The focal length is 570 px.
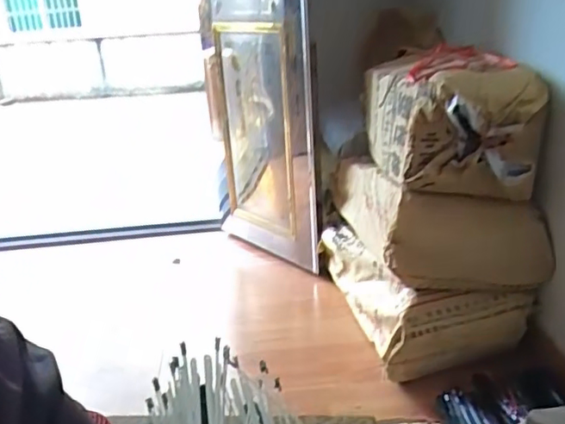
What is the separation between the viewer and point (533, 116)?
137.7cm

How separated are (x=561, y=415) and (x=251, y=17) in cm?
213.1

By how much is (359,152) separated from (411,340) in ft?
2.42

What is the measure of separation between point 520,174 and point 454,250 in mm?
246

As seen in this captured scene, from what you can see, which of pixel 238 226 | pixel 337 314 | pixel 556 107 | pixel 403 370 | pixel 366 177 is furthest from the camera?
pixel 238 226

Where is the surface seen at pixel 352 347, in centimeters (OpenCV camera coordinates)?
(22.3, 43.3, 182.0)

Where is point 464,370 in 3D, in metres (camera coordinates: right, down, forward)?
(0.515, 0.448, 1.628)

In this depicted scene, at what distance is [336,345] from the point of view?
1862 millimetres

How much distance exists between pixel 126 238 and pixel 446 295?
1.79 meters

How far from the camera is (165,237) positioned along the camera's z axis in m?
2.84

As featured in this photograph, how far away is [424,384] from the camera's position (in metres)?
1.63

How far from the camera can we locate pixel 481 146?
1359 millimetres

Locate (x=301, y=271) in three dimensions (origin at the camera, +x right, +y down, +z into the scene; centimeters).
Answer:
(7.5, 24.0, 231.6)

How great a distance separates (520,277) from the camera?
58.24 inches

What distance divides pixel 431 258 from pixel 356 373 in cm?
45.9

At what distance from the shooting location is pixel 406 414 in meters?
1.47

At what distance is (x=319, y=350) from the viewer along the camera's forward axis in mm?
1860

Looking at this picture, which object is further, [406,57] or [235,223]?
[235,223]

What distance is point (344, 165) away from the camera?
206.1 cm

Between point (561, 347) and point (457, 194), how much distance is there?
57.5cm

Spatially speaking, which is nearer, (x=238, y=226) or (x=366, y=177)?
(x=366, y=177)

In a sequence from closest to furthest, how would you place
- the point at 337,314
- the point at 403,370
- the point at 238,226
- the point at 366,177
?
the point at 403,370
the point at 366,177
the point at 337,314
the point at 238,226

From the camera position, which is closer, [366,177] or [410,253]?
[410,253]
